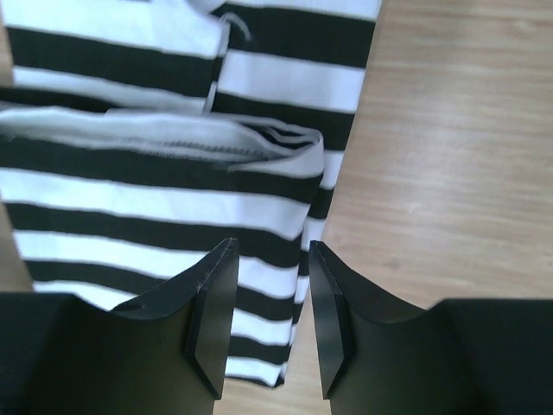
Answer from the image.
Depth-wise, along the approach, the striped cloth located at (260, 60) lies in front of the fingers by 7.4 cm.
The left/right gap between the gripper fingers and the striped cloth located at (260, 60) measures 0.6 cm to the left.
